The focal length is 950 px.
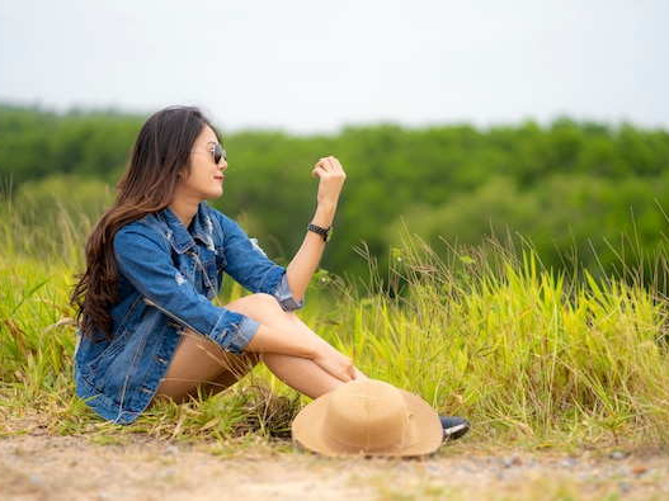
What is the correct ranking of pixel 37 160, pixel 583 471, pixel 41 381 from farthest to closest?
pixel 37 160, pixel 41 381, pixel 583 471

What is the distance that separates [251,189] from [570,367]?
156 feet

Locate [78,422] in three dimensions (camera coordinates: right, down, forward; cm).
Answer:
(-97, 66, 359)

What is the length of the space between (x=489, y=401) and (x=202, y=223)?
1.33 meters

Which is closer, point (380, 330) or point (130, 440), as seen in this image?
point (130, 440)

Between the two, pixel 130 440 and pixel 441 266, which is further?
pixel 441 266

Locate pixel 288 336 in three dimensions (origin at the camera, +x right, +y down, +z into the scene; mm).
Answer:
(-156, 295, 3242)

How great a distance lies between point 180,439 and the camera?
11.0ft

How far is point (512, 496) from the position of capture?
2.47 meters

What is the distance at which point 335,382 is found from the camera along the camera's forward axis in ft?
10.8

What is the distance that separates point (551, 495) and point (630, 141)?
170ft

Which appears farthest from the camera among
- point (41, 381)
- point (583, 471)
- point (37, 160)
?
point (37, 160)

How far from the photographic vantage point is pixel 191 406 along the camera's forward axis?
3592 mm

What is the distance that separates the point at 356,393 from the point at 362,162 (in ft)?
181

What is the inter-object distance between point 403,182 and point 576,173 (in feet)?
33.0

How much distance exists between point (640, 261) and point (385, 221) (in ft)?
140

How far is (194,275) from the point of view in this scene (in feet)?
11.6

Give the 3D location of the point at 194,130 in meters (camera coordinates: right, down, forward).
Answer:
(-0.52, -0.45, 3.50)

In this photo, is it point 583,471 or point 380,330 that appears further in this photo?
point 380,330

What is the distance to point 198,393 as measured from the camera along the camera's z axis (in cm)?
350

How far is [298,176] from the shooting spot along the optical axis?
51.1m

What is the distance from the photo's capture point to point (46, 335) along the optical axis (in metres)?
4.26

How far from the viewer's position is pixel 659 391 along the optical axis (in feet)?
11.5
